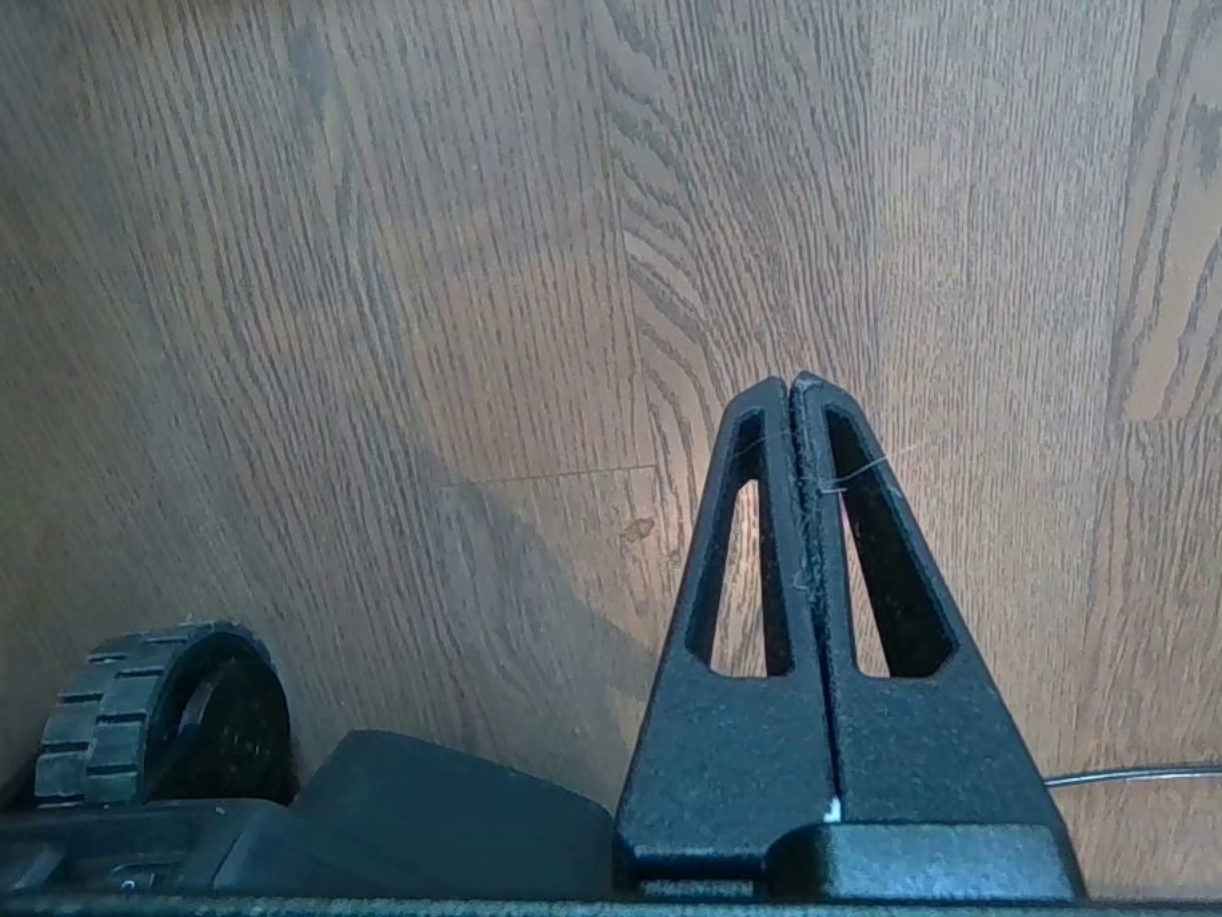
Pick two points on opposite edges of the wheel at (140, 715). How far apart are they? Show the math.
True span ~ 12.5 cm
Opposite edges: (49, 718), (287, 711)
Span in the image = sqrt((287 - 49)**2 + (718 - 711)**2) = 238 px
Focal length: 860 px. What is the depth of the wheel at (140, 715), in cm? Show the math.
Distance = focal length * true span / span in the image = 860 * 12.5 / 238 = 45.2 cm
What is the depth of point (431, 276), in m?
0.440
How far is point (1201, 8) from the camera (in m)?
0.386
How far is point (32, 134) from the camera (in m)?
0.411
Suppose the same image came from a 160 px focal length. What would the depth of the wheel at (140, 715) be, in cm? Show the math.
Distance = focal length * true span / span in the image = 160 * 12.5 / 238 = 8.4 cm
